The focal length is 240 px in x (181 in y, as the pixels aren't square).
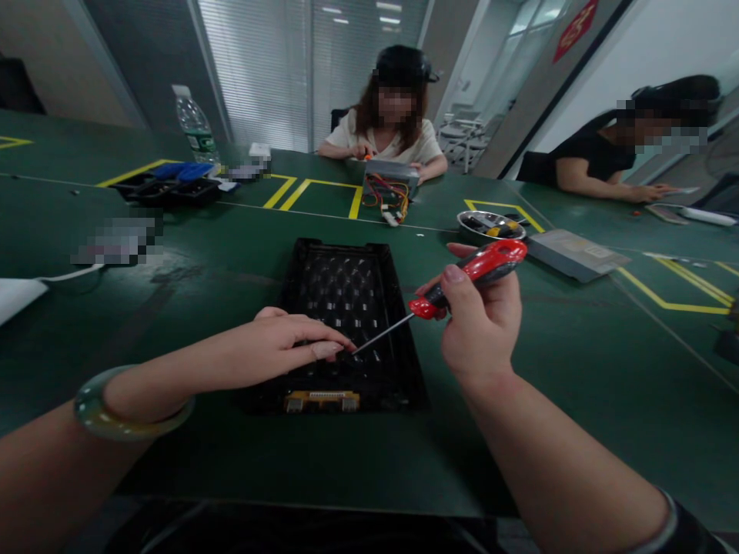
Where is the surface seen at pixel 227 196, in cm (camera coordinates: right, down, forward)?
(-37.4, -28.0, 62.1)

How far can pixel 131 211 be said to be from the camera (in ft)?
1.642

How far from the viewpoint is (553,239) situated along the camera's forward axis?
588 mm

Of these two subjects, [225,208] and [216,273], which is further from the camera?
[225,208]

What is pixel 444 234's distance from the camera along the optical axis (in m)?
0.609

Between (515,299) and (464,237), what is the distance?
469 millimetres

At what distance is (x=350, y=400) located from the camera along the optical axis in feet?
0.783

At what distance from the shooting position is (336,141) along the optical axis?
1052 millimetres

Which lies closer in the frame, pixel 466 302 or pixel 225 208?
pixel 466 302

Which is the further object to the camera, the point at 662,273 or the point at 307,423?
the point at 662,273

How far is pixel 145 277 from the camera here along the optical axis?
0.363 metres

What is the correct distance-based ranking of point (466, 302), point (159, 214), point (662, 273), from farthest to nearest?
point (662, 273)
point (159, 214)
point (466, 302)

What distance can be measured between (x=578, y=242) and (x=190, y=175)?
37.65 inches

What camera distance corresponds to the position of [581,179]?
1091mm

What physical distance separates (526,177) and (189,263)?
5.507 ft

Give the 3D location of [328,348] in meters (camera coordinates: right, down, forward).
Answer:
(-0.040, 0.094, 0.234)

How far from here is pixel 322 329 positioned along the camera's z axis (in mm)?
232

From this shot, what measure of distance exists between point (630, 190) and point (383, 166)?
1.173 m

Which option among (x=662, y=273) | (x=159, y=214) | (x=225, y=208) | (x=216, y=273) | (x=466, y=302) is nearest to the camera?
(x=466, y=302)

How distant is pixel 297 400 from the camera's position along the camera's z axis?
23.1 cm

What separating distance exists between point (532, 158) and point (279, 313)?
1720 mm

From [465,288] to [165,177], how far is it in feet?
2.469

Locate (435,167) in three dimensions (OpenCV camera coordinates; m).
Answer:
(0.249, -0.550, 0.936)
